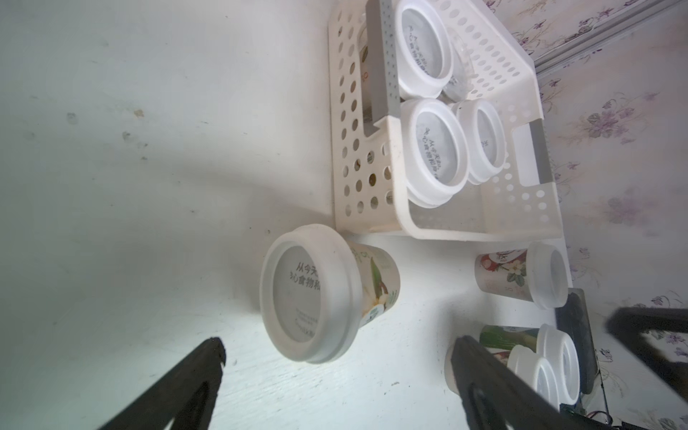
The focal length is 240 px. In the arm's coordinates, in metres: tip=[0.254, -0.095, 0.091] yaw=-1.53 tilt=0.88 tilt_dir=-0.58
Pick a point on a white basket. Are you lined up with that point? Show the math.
White basket: pixel (502, 211)
Spot straight below the gripper: (319, 338)
Gap right in the picture: about 0.316 m
Gap up in the picture: about 0.099 m
Picture right, in the arm's axes = (cos(yaw), sin(yaw)) = (cos(-1.53), sin(-1.53)) = (0.041, -0.999)
Picture up, in the arm's axes = (-sin(yaw), cos(yaw)) = (0.999, 0.041)
Move = gap right * picture right + gap up * picture up = 0.316 * (0.041, -0.999) + 0.099 * (0.999, 0.041) = (0.112, -0.312) m
New position = tip + move = (0.254, -0.095) + (0.112, -0.312) = (0.366, -0.407) m
Distance to move = sqrt(0.112^2 + (-0.312)^2) = 0.331 m
Lined up (within 0.02 m)? 0.331 >= 0.02, so no
